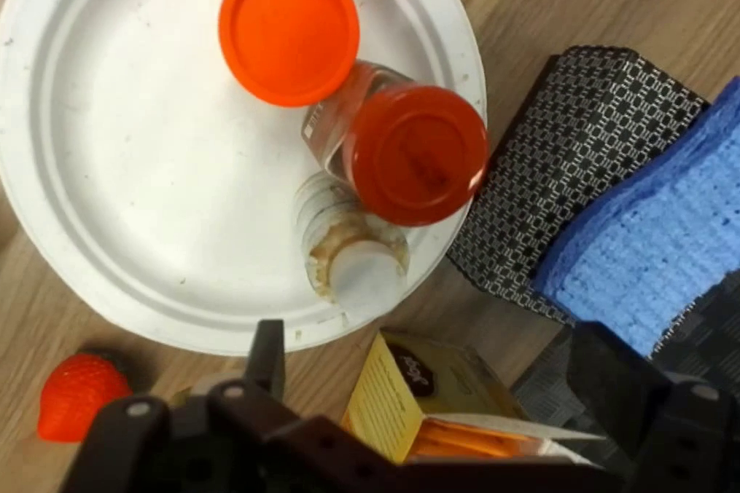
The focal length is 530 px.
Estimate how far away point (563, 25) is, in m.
0.259
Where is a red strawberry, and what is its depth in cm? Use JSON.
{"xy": [84, 384], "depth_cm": 26.0}
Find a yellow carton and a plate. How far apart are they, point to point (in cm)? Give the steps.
Yellow carton: at (434, 408), depth ≈ 24.9 cm
Plate: at (155, 166), depth ≈ 25.5 cm
Gap in the image plane ≈ 17.4 cm
Depth gap = 25.5 - 24.9 = 0.6 cm
Total distance = sqrt(gap in the image plane^2 + depth gap^2) = sqrt(17.4^2 + 0.6^2) = 17.4 cm
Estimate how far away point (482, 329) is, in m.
0.326
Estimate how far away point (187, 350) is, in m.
0.300
